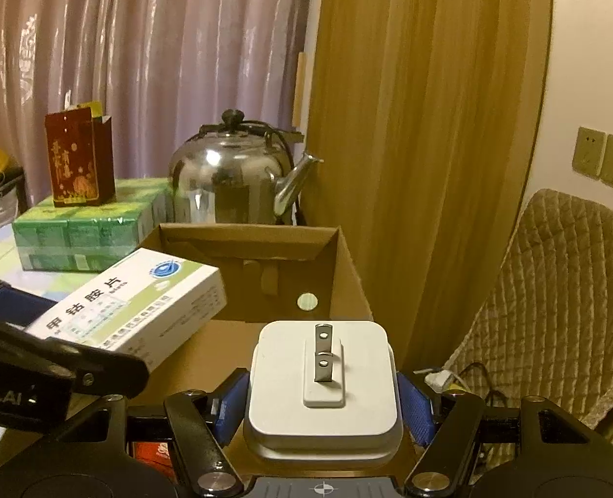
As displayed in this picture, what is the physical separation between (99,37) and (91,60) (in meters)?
0.11

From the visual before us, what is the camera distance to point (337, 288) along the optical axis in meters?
0.40

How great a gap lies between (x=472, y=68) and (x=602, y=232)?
40.3 centimetres

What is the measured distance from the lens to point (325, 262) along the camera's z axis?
1.367 ft

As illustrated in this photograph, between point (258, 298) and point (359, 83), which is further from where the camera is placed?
point (359, 83)

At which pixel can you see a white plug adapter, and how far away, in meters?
[322,380], 0.115 meters

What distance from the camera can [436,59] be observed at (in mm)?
613

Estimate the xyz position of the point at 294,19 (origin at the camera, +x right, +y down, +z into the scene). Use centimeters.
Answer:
(-5.7, -92.7, 126.1)

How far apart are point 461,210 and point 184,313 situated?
0.70 meters

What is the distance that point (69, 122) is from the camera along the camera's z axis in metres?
0.48

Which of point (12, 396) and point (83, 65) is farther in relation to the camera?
point (83, 65)

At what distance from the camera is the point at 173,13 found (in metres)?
1.24

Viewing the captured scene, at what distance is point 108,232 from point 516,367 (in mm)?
742

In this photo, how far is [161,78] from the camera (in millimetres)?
1346

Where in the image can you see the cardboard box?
(339, 263)

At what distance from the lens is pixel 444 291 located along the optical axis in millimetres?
817

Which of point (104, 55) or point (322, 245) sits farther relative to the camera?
point (104, 55)

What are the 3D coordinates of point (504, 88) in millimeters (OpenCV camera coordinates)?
(406, -348, 633)

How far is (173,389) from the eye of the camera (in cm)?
33.0
